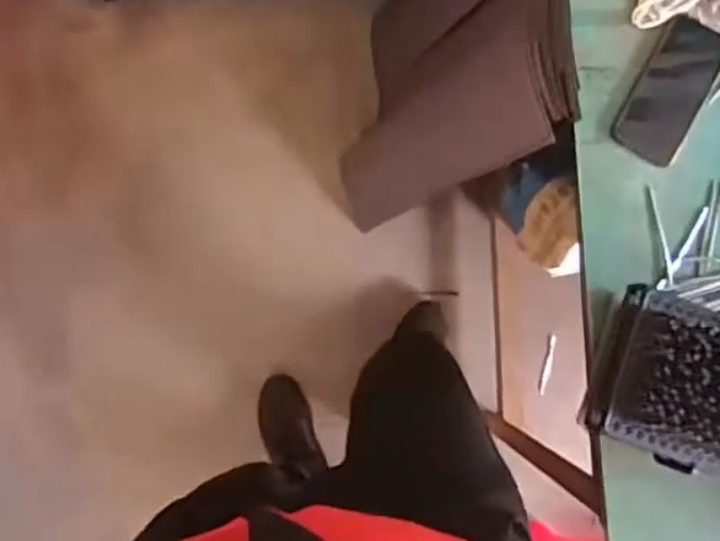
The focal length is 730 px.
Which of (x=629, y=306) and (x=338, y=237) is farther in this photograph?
(x=338, y=237)

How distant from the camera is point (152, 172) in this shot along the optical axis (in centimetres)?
134.2

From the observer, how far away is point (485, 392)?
52.62 inches

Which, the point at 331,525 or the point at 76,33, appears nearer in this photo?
the point at 331,525

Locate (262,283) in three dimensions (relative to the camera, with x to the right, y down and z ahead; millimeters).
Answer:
(-173, 20, 1333)

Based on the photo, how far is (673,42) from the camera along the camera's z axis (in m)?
0.77

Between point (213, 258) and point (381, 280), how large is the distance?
308 mm

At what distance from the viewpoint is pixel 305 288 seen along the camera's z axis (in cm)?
132.2

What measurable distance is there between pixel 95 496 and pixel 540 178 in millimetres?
941

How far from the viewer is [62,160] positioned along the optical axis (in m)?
1.32

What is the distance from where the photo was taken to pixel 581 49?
2.553 feet

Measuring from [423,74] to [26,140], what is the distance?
0.71m

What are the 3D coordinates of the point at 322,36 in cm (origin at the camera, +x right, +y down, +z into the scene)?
(-6.9, -44.5, 135.5)

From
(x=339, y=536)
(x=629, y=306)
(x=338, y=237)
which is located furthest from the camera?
(x=338, y=237)

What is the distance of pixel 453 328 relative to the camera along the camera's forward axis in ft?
4.56

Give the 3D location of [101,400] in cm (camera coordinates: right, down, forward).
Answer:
(-45.5, 22.5, 134.1)

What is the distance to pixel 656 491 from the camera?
0.77 m

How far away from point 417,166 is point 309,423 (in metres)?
0.48

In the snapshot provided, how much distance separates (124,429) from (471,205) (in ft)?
2.42

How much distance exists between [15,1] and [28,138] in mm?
243

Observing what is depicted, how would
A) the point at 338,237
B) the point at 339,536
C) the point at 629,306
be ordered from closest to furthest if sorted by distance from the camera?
the point at 339,536, the point at 629,306, the point at 338,237

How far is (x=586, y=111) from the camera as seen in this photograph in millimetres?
762
